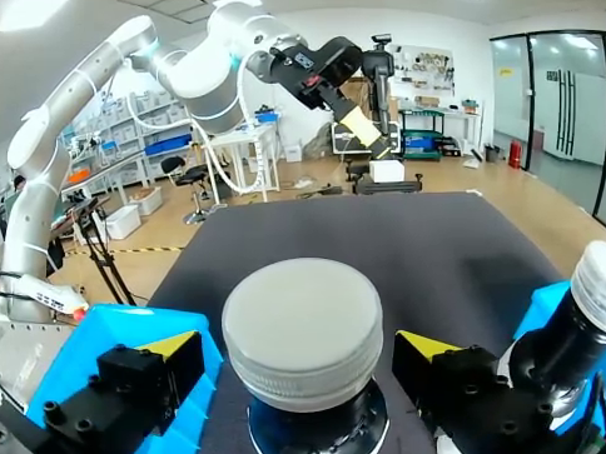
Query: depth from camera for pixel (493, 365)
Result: 5.6 centimetres
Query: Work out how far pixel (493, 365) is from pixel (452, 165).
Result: 382.0 centimetres
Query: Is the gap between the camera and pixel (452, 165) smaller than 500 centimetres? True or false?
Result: True
